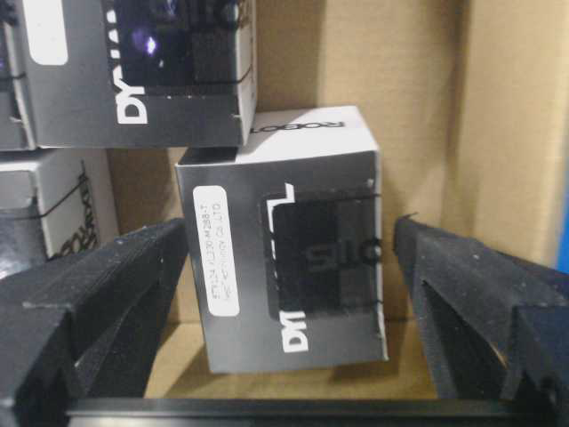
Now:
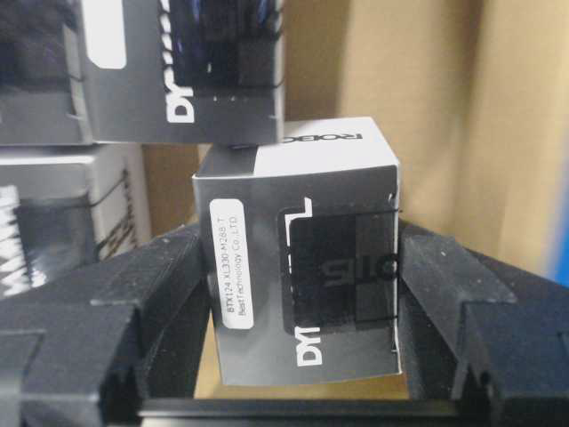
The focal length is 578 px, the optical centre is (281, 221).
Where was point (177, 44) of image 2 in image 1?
[124, 37]
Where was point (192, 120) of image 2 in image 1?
[145, 121]
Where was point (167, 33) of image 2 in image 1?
[113, 25]
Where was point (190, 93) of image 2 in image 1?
[141, 91]
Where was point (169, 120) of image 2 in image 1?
[119, 121]
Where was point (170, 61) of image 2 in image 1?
[117, 56]
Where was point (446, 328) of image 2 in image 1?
on the gripper
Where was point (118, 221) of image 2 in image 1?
[75, 231]
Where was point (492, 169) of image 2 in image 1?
[479, 168]
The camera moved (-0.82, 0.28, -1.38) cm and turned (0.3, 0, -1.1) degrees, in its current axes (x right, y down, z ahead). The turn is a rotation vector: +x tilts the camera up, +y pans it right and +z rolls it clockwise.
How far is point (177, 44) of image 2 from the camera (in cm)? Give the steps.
Match in image 1: (124, 37)
Lens distortion: small
Without the rotation = (124, 37) rotated by (-0.3, 0, 1.1) degrees = (128, 37)
Shift in x = 128 − 177 = -49 px
Pixels from centre = 128 − 281 = -153 px
Depth = (focal length × move right − pixels from centre × move ahead) ÷ shift = (578 × (-0.82) − (-153) × (-1.38)) ÷ (-49) = (-473.96 − 211.14) ÷ (-49) = -685.1 ÷ (-49) = 14.0 cm
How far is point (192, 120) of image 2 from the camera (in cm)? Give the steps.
Match in image 1: (145, 121)
Lens distortion: small
Without the rotation = (145, 121) rotated by (-0.3, 0, 1.1) degrees = (147, 122)
Shift in x = 147 − 192 = -45 px
Pixels from centre = 147 − 281 = -134 px
Depth = (focal length × move right − pixels from centre × move ahead) ÷ shift = (578 × (-0.82) − (-134) × (-1.38)) ÷ (-45) = (-473.96 − 184.92) ÷ (-45) = -658.88 ÷ (-45) = 14.6 cm
